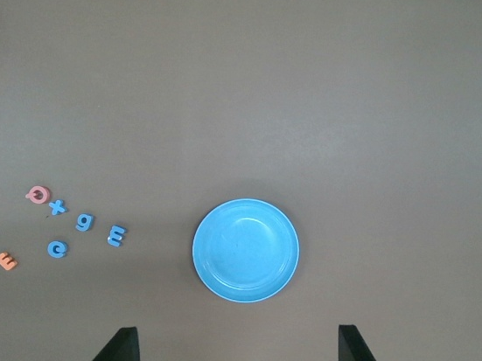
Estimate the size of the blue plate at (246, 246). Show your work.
True size ≈ 19.7 cm
Edges: (192, 250), (298, 250)
Size in pixels = 298 - 192 = 106 px
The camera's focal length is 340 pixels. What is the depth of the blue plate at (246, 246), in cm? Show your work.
Depth = focal length · true size / size in pixels = 340 · 19.7 / 106 = 63.2 cm
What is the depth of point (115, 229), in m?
0.629
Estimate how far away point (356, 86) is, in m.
0.630
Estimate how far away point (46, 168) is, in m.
0.617
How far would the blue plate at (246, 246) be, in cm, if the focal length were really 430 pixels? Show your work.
Depth = focal length · true size / size in pixels = 430 · 19.7 / 106 = 79.9 cm
